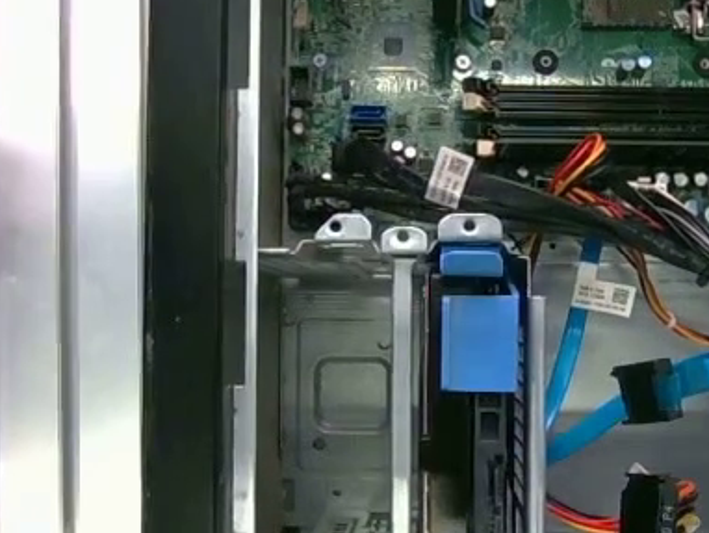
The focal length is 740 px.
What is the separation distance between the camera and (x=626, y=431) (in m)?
0.341

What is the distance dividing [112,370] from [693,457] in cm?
28.6

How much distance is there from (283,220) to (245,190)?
0.156m

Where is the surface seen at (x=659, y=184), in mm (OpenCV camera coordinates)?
(132, -35, 307)

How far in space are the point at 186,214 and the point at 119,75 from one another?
0.220 meters

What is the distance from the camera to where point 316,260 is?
24.3 centimetres

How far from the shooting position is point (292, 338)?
35.7cm

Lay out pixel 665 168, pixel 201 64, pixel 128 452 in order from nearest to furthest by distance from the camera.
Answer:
pixel 201 64
pixel 665 168
pixel 128 452

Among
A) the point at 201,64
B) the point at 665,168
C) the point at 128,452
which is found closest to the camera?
the point at 201,64

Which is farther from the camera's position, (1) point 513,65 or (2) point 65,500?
(2) point 65,500

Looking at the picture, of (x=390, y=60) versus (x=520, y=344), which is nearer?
(x=520, y=344)

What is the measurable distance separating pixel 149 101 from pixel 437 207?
0.120 m

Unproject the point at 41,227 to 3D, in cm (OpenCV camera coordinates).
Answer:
(-15.2, -1.9, 37.8)

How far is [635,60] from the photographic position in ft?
1.089

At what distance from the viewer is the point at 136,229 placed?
374 millimetres

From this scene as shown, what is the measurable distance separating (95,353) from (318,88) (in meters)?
0.168

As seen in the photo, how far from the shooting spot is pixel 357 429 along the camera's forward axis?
1.153 feet

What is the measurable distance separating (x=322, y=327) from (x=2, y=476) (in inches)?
6.83

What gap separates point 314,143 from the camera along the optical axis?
1.132 feet

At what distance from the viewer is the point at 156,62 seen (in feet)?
0.627

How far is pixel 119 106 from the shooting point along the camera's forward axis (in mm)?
378

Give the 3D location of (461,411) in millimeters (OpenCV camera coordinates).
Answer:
(30, 40, 200)

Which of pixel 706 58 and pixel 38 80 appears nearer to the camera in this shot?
pixel 706 58
